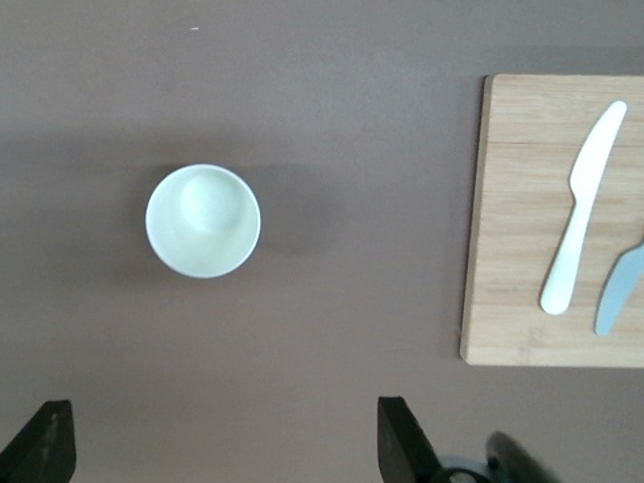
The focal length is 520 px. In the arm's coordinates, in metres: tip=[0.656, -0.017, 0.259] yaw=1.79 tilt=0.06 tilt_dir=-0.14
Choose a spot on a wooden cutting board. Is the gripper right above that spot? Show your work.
Wooden cutting board: at (523, 231)
Where the gripper would land: (245, 260)
Offset right in the image ~ 0.219 m
Offset up in the image ~ 0.004 m
Image right, in the arm's axes = (cos(yaw), sin(yaw)) = (cos(1.79), sin(1.79)) = (-0.217, 0.976)
Image up, in the arm's axes = (-sin(yaw), cos(yaw)) = (-0.976, -0.217)
Move = offset right * image right + offset up * image up = 0.219 * (-0.217, 0.976) + 0.004 * (-0.976, -0.217) = (-0.051, 0.213) m
Goal = tip + move = (0.656, -0.017) + (-0.051, 0.213) = (0.605, 0.196) m
Distance to move = sqrt((-0.051)**2 + 0.213**2) = 0.219 m
Lined up (within 0.02 m)? 0.219 >= 0.02, so no
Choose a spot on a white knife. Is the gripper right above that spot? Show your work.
White knife: at (579, 231)
Where the gripper would land: (245, 260)
Offset right in the image ~ 0.262 m
Offset up in the image ~ 0.005 m
Image right, in the arm's axes = (cos(yaw), sin(yaw)) = (cos(1.79), sin(1.79)) = (-0.217, 0.976)
Image up, in the arm's axes = (-sin(yaw), cos(yaw)) = (-0.976, -0.217)
Move = offset right * image right + offset up * image up = 0.262 * (-0.217, 0.976) + 0.005 * (-0.976, -0.217) = (-0.062, 0.255) m
Goal = tip + move = (0.656, -0.017) + (-0.062, 0.255) = (0.594, 0.238) m
Distance to move = sqrt((-0.062)**2 + 0.255**2) = 0.262 m
Lined up (within 0.02 m)? 0.262 >= 0.02, so no
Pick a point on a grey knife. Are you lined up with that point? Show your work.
Grey knife: at (636, 271)
Where the gripper would land: (245, 260)
Offset right in the image ~ 0.313 m
Offset up in the image ~ -0.029 m
Image right, in the arm's axes = (cos(yaw), sin(yaw)) = (cos(1.79), sin(1.79)) = (-0.217, 0.976)
Image up, in the arm's axes = (-sin(yaw), cos(yaw)) = (-0.976, -0.217)
Move = offset right * image right + offset up * image up = 0.313 * (-0.217, 0.976) + (-0.029) * (-0.976, -0.217) = (-0.040, 0.312) m
Goal = tip + move = (0.656, -0.017) + (-0.040, 0.312) = (0.616, 0.295) m
Distance to move = sqrt((-0.040)**2 + 0.312**2) = 0.315 m
Lined up (within 0.02 m)? 0.315 >= 0.02, so no
